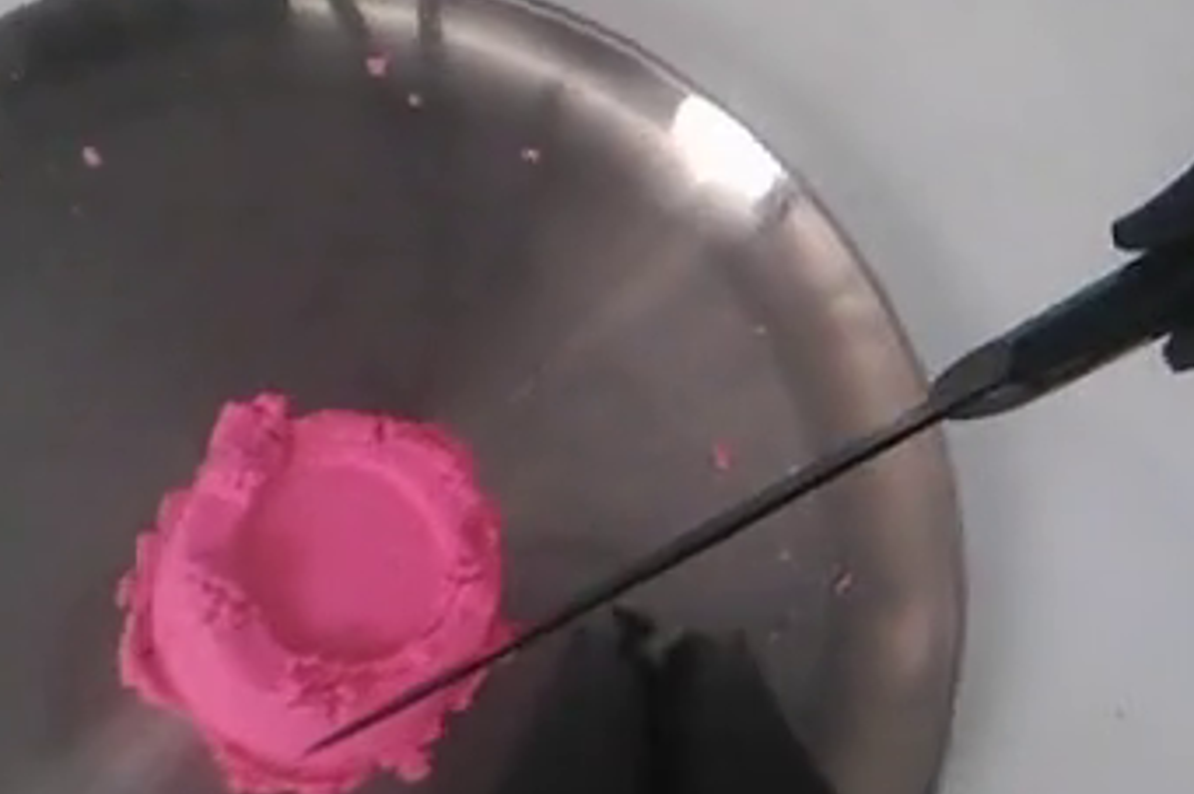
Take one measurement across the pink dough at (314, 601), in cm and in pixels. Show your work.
Real span ≈ 7.3 cm
Edge pixels: (220, 761), (420, 424)
Span in the image = √((420 - 220)² + (761 - 424)²) = 392 px
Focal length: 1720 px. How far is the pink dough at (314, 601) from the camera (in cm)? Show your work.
Distance from the camera = focal length × real span / span in the image = 1720 × 7.3 / 392 = 32.0 cm
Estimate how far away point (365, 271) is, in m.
0.381
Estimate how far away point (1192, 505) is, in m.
0.423
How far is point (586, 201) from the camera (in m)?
0.406
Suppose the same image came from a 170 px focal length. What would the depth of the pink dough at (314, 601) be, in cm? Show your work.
Distance from the camera = focal length × real span / span in the image = 170 × 7.3 / 392 = 3.2 cm
